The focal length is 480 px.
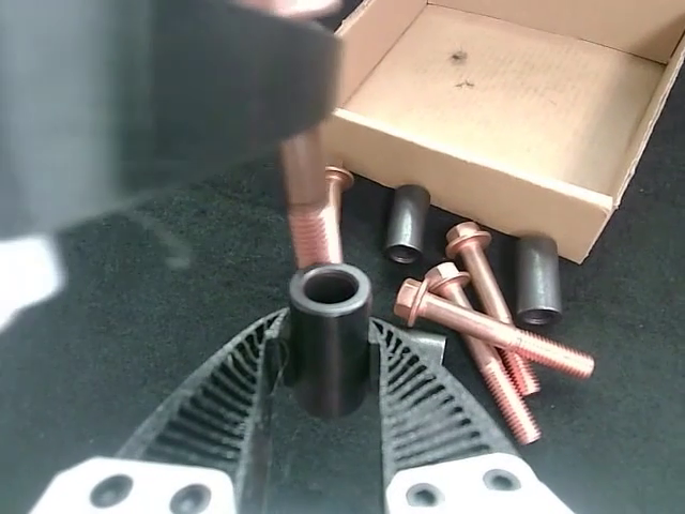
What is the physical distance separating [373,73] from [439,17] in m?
0.061

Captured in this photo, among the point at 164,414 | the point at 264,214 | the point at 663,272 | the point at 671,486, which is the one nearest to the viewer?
the point at 164,414

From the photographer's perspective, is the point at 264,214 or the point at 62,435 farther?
the point at 264,214

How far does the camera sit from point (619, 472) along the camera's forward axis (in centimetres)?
17.1

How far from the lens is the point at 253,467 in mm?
86

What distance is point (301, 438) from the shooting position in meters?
0.193

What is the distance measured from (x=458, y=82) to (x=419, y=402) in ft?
0.729

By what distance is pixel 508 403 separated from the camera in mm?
181

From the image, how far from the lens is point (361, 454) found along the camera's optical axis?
18.7cm

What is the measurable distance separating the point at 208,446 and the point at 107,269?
19.0cm

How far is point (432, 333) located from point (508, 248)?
53 millimetres

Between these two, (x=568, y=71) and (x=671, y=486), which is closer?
(x=671, y=486)

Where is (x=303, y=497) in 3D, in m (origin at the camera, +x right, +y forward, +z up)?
(-0.013, 0.182, -0.092)

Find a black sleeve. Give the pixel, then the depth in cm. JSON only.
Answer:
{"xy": [329, 348], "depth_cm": 11.4}

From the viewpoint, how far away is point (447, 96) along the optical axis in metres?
0.270

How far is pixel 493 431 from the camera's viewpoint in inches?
3.50

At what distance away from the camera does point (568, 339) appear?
0.647ft

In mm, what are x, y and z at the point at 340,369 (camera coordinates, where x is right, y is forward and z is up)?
(1, 118, -29)
